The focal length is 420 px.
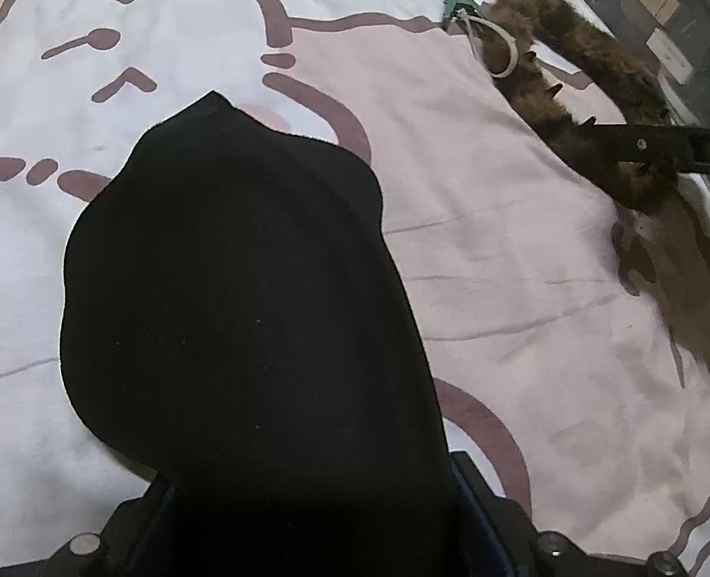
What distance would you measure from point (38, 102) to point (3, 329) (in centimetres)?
11.7

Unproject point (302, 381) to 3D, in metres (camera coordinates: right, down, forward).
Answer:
(-0.013, 0.023, 0.105)

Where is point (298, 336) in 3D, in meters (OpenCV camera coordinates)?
(-0.015, 0.013, 0.111)

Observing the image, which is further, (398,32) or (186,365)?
(398,32)

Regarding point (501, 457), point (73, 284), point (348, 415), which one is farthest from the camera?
point (501, 457)

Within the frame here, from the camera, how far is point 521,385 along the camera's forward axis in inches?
6.22

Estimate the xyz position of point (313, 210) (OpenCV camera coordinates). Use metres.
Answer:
(-0.013, -0.025, 0.135)

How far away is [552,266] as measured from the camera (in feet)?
0.595

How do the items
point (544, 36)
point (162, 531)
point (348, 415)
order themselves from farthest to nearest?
point (544, 36), point (348, 415), point (162, 531)

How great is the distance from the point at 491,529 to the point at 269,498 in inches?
2.06

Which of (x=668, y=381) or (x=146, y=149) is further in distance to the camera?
(x=668, y=381)

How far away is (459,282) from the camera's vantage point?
6.53 inches

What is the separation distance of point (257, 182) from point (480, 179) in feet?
0.345

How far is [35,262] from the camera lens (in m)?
0.129

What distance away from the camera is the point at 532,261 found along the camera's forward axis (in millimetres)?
179

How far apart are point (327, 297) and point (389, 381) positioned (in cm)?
2.9

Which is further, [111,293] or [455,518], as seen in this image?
[111,293]

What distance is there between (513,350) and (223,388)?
114mm

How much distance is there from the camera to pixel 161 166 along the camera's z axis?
0.134 meters

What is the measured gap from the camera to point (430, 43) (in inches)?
8.45

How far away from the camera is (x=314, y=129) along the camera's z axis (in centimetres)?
17.5

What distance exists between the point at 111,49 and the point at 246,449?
0.210 meters

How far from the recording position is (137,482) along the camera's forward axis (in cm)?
11.1
